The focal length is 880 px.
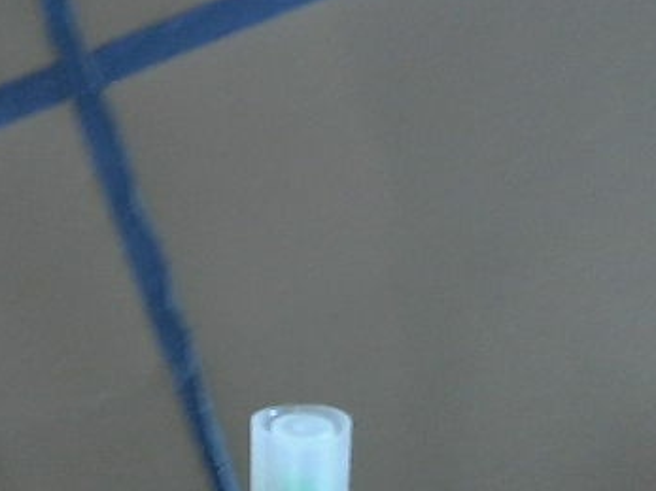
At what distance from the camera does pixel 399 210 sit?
0.845 ft

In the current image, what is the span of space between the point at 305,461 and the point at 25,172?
147 millimetres

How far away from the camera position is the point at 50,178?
0.797 ft

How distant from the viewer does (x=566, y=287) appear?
0.266 meters

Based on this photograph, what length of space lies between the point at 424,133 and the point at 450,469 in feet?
0.320

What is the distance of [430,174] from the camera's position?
0.851 ft

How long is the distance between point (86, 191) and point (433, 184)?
0.100 m

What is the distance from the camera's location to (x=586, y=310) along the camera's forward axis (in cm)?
26.7

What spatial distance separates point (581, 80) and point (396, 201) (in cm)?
6.5

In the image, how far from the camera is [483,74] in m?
0.263

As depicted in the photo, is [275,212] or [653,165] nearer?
[275,212]

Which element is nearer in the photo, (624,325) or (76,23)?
(76,23)

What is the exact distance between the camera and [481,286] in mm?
261

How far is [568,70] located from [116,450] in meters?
0.171

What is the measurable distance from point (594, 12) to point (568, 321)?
0.091 metres

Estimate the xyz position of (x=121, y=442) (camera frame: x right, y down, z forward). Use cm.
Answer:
(-5.9, 5.7, 24.5)

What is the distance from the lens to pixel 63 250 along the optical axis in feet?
0.800

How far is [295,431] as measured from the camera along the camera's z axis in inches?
5.31

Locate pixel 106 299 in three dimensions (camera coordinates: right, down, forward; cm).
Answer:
(-6.3, 1.5, 24.5)

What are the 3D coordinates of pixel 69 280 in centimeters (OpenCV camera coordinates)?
(-7.3, 1.0, 24.4)

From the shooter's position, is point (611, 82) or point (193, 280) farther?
point (611, 82)
